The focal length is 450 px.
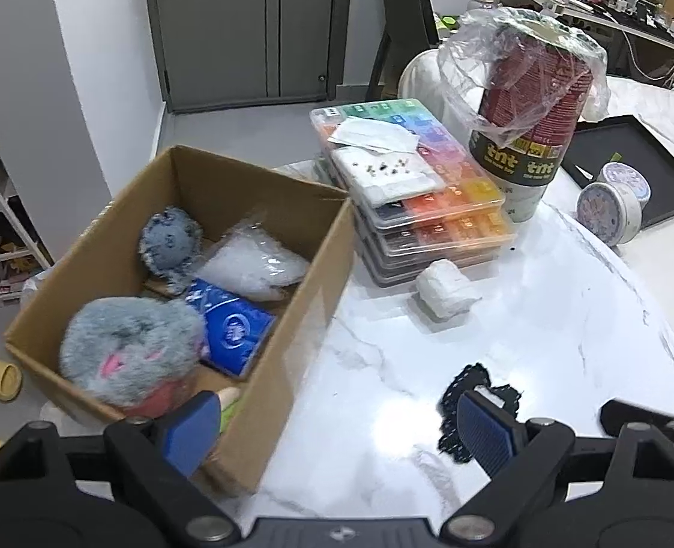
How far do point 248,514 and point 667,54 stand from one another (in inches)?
95.64

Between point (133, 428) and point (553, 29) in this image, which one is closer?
point (133, 428)

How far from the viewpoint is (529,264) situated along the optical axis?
16.29 inches

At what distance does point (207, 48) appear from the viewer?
1.627 metres

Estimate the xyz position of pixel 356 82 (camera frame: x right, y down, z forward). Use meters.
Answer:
(0.086, -0.869, 1.894)

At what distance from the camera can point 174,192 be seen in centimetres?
35.6

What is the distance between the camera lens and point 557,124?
0.352 metres

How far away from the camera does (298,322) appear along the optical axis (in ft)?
0.847

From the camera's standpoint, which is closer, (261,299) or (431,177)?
(261,299)

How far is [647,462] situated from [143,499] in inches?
4.09

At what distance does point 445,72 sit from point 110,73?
100.0 centimetres

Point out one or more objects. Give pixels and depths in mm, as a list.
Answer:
- small blue-grey plush (168, 245): 337 mm
- grey furry plush (130, 350): 244 mm

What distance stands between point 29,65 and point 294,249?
781 millimetres

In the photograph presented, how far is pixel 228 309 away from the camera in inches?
12.50

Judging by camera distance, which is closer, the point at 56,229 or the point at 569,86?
the point at 569,86

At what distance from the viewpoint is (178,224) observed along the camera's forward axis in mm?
353

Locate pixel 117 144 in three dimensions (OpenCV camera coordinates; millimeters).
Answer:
(-590, -351, 1063)

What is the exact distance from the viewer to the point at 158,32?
4.931ft
